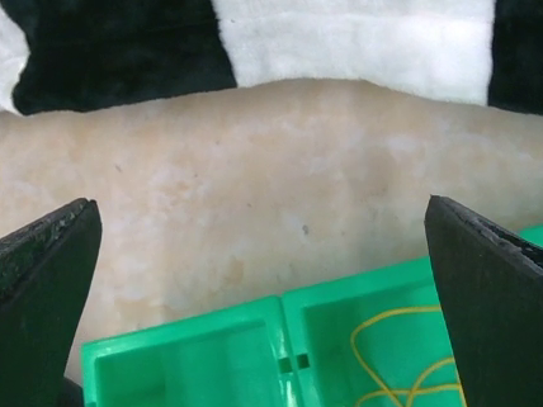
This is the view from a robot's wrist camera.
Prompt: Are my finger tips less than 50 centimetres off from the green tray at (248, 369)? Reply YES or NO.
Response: YES

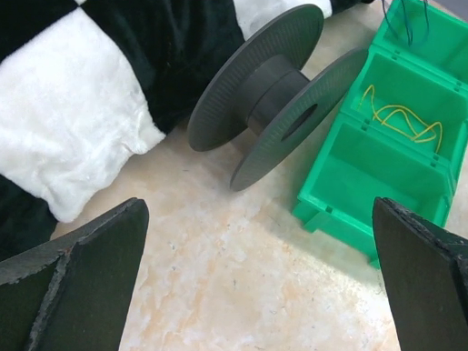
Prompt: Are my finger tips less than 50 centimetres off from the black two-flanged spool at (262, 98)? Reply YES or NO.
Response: YES

